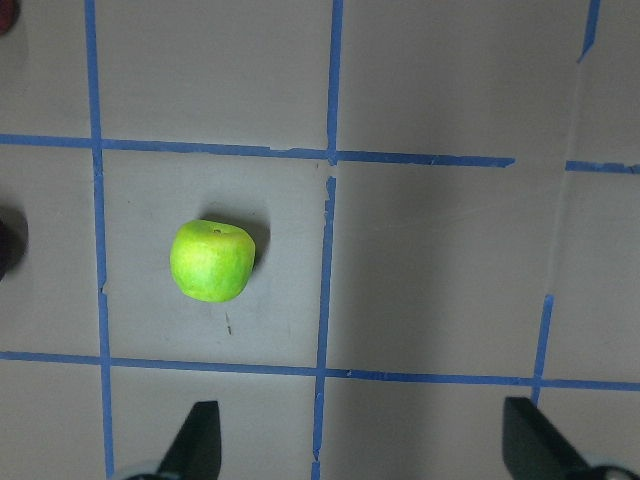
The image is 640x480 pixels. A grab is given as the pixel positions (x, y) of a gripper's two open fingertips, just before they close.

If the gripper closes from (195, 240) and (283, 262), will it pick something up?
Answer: No

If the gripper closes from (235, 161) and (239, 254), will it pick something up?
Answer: No

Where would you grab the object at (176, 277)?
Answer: [[166, 251], [258, 270]]

